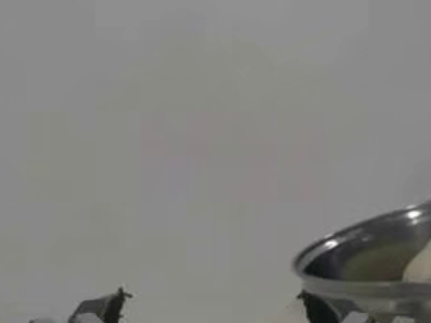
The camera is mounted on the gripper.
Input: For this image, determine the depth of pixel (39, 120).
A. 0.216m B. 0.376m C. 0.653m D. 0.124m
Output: C
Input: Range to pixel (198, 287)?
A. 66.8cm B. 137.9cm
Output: A
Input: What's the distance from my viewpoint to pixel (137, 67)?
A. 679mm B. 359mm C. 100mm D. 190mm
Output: A
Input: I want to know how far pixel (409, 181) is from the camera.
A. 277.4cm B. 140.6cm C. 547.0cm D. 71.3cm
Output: D
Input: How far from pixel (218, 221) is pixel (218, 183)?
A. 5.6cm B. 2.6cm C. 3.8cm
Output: A
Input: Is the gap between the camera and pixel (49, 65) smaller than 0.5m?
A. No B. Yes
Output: A
